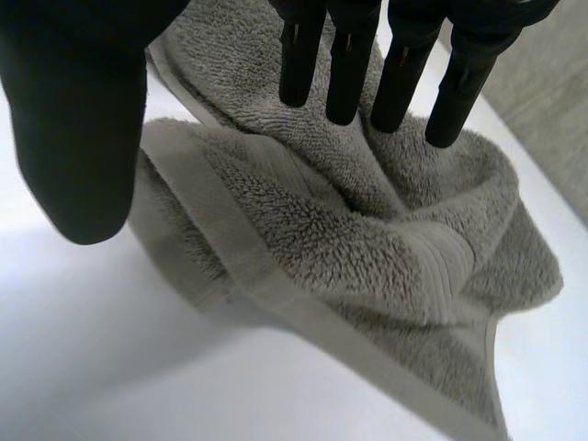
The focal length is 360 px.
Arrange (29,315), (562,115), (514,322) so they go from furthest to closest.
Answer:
1. (562,115)
2. (514,322)
3. (29,315)

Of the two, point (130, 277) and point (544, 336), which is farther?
point (544, 336)

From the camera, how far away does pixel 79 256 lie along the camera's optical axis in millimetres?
179

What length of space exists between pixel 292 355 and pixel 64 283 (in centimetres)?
12.1

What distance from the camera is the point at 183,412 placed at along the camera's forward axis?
0.166 m

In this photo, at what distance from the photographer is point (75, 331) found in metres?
0.165

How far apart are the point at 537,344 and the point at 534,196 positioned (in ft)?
1.080

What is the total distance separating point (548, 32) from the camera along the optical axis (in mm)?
593

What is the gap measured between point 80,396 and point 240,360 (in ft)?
0.237

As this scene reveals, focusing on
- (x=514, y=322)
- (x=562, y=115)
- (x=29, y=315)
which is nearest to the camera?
(x=29, y=315)

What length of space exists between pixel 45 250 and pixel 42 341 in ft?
0.141

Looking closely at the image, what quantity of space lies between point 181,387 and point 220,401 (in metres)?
0.020

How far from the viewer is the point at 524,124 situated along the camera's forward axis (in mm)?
636

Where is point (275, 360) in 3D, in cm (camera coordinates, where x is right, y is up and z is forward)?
(-0.8, -7.7, 19.3)

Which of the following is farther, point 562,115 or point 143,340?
point 562,115

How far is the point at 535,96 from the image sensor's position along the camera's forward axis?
2.029ft

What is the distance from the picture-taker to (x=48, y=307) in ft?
0.541

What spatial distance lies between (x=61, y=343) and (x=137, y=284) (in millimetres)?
41

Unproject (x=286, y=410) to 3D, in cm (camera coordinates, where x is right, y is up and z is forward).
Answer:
(-0.2, -9.9, 18.4)

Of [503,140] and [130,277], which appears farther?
[503,140]

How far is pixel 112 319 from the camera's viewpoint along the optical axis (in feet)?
0.567

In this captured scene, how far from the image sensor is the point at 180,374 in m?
0.173

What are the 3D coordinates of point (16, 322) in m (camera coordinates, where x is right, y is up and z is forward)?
(-0.121, -0.046, 0.158)
